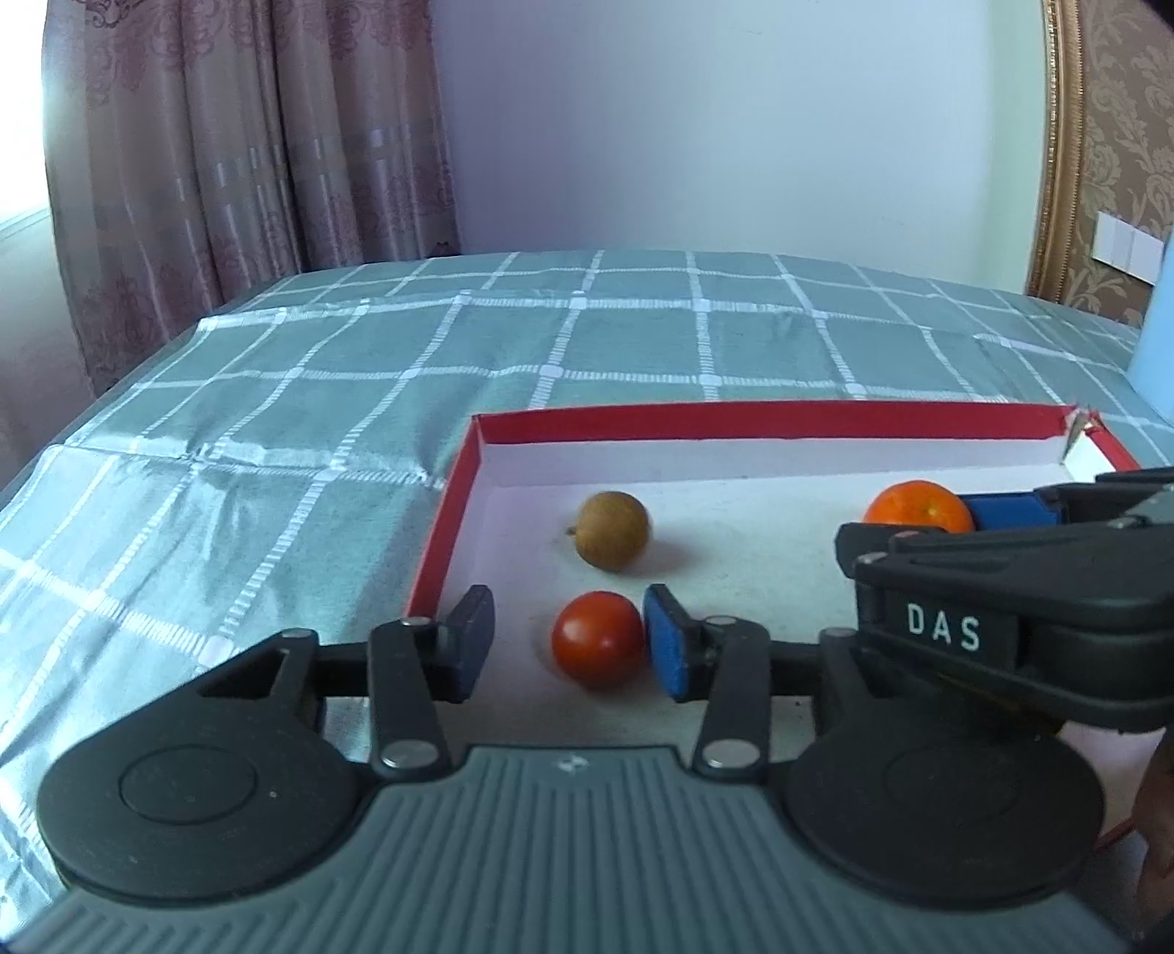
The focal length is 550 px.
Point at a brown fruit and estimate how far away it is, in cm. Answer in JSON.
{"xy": [613, 529], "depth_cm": 17.7}
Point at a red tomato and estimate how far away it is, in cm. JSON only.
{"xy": [599, 638], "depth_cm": 14.3}
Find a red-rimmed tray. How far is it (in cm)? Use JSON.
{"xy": [734, 424], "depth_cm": 21.5}
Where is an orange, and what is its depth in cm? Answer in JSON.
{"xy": [918, 507], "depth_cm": 15.7}
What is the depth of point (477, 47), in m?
0.900
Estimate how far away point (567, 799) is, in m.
0.054
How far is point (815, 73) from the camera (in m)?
0.720
